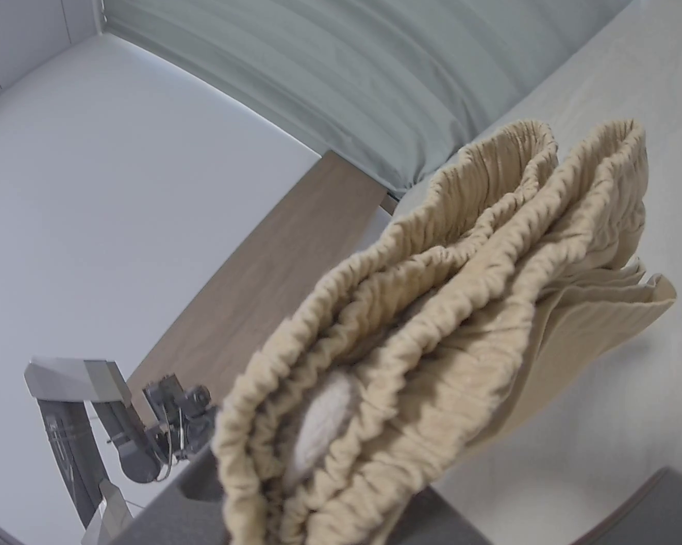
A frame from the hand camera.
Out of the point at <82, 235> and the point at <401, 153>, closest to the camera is the point at <82, 235>.
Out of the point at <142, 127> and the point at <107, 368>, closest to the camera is the point at <107, 368>.
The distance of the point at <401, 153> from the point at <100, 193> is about 1413 mm.
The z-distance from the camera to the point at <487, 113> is 911 mm.
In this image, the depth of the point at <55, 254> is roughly 692 mm.
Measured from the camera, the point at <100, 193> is 846 mm away.
